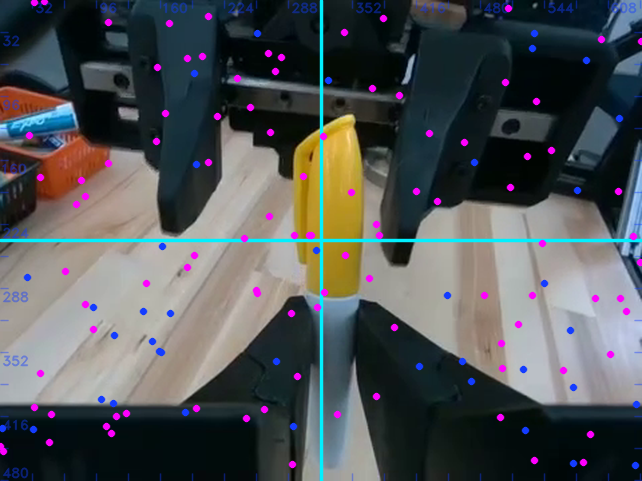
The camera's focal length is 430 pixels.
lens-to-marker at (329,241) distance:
94 millimeters
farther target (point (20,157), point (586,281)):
point (586,281)
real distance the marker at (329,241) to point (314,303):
15 millimeters
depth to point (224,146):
563 millimeters
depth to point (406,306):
383 millimeters
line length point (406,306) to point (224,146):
326 millimeters
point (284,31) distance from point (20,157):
350 millimeters
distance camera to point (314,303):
98 millimeters
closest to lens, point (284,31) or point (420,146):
point (420,146)
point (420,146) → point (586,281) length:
426 millimeters
